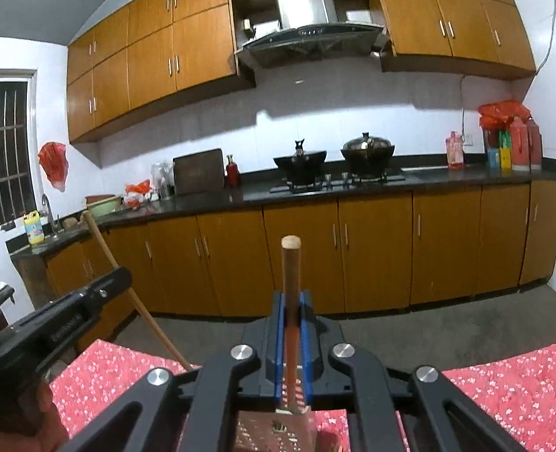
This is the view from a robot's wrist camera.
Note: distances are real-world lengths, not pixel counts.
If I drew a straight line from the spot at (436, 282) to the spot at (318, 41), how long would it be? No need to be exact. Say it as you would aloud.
one hundred fifty centimetres
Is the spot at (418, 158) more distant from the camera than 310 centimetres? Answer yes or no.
no
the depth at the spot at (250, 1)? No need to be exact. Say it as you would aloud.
one hundred thirty-seven centimetres
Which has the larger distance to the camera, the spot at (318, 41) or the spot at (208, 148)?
the spot at (208, 148)
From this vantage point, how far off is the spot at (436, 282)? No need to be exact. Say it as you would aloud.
one hundred thirty centimetres
